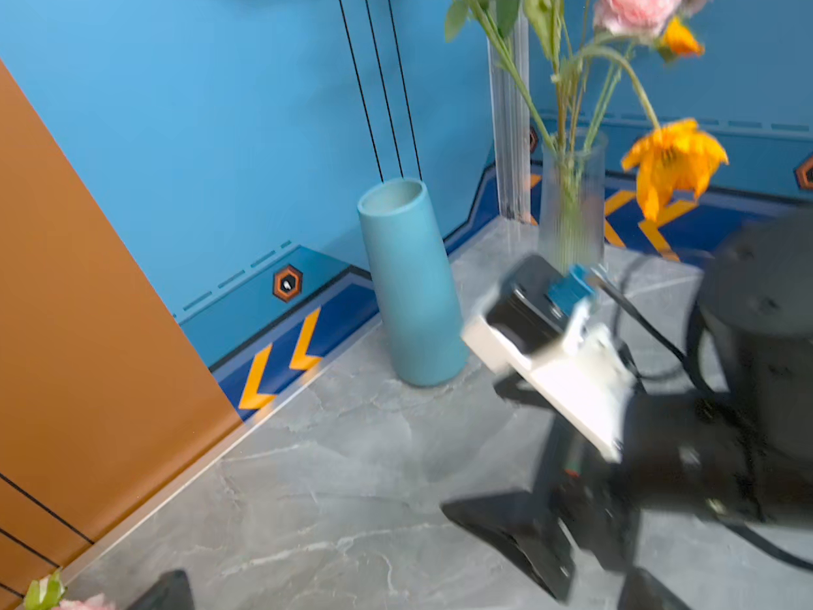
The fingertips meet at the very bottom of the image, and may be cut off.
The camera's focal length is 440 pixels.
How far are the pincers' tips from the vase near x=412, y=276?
about 0.368 m
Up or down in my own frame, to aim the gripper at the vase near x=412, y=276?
down
